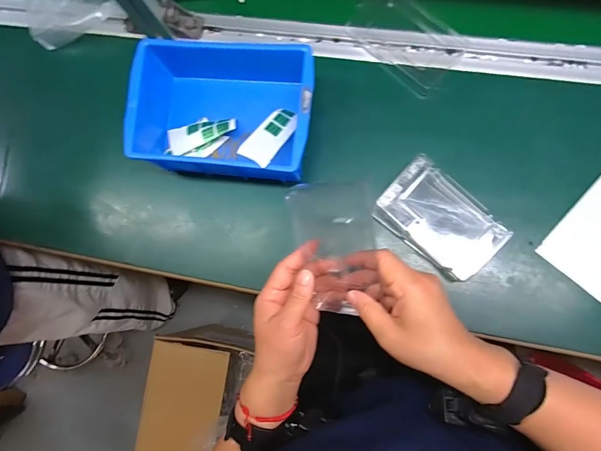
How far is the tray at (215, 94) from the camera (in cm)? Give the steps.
Opposite edges: (124, 111), (310, 110)
Actual size ≈ 21.4 cm
Apparent size = √((310 − 124)² + (111 − 110)²) = 186 px
Focal length ≈ 340 px
Depth = focal length × actual size ÷ apparent size = 340 × 21.4 ÷ 186 = 39.1 cm
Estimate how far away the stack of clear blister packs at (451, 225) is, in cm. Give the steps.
Opposite edges: (393, 181), (487, 263)
Actual size ≈ 13.7 cm
Apparent size = √((487 − 393)² + (263 − 181)²) = 125 px
Depth = focal length × actual size ÷ apparent size = 340 × 13.7 ÷ 125 = 37.3 cm
